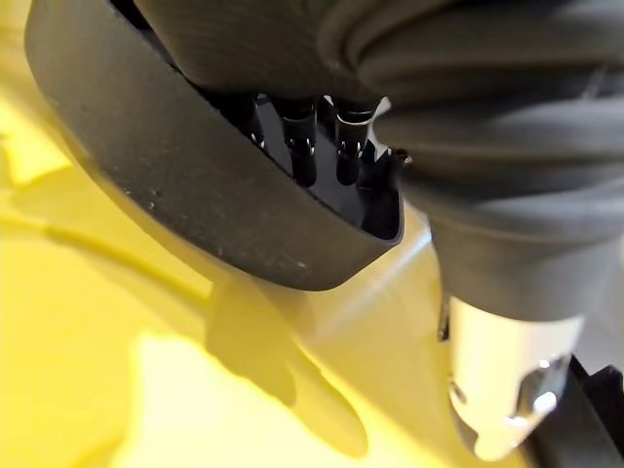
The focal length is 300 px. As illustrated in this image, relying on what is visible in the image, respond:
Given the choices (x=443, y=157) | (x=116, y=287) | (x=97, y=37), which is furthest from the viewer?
(x=116, y=287)

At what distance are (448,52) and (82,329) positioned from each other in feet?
0.410

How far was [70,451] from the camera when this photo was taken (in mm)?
84

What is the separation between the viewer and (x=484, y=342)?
6.6cm

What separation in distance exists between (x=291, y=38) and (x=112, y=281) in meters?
0.103

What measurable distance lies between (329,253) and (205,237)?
0.153ft

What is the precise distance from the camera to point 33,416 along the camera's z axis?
0.276ft

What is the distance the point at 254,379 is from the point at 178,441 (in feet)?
0.107

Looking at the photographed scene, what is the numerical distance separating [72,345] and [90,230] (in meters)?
0.044

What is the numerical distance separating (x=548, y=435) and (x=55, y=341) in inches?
9.36

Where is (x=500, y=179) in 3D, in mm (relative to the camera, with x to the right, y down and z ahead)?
(29, -12, 49)

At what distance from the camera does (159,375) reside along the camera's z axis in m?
0.106

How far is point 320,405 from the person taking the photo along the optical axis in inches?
5.23

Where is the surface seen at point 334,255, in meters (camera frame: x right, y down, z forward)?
(0.006, 0.002, 0.123)

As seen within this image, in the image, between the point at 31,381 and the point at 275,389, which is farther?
the point at 275,389

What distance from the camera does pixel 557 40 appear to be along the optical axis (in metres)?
0.037

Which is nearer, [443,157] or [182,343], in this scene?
[443,157]

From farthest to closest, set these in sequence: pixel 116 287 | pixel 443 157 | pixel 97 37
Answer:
pixel 116 287, pixel 97 37, pixel 443 157

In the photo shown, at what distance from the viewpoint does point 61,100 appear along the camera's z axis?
0.094 metres

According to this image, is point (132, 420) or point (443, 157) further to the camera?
point (132, 420)

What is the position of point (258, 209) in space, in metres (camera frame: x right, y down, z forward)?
(-0.020, -0.014, 0.101)

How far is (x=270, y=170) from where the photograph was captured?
9.3 cm

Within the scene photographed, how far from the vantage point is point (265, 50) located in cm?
6.7
